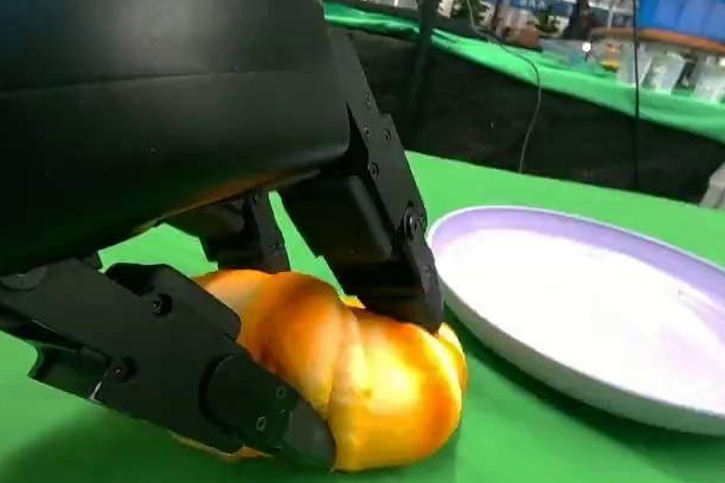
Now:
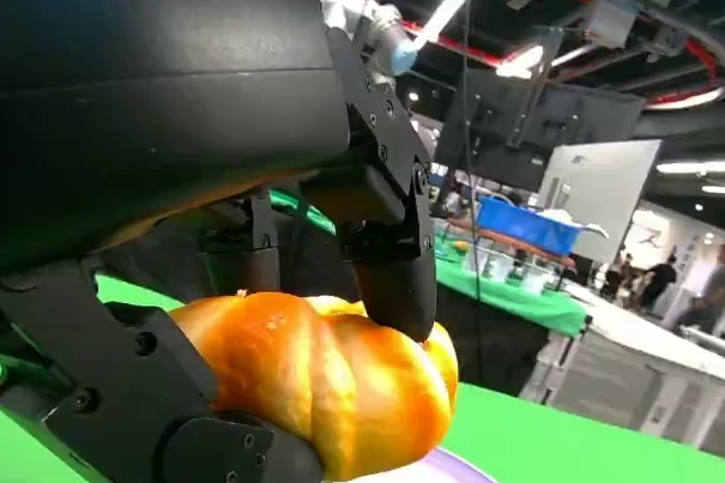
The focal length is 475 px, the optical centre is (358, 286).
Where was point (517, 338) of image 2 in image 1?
[685, 159]
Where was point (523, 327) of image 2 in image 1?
[693, 145]
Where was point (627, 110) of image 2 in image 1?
out of view
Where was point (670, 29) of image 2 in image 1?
out of view
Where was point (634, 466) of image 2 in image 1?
out of view
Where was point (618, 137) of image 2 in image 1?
out of view
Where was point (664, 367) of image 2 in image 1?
out of view
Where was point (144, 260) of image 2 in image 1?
hidden
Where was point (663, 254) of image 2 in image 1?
out of view
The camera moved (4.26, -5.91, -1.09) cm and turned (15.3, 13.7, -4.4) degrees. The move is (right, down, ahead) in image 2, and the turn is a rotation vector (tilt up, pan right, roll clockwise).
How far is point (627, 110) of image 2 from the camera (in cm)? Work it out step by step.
Match in image 1: out of view, so can't triangulate
Depth ≈ 218.3 cm
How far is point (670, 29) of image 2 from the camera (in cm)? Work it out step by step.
Match in image 1: out of view, so can't triangulate
Depth ≈ 458.2 cm
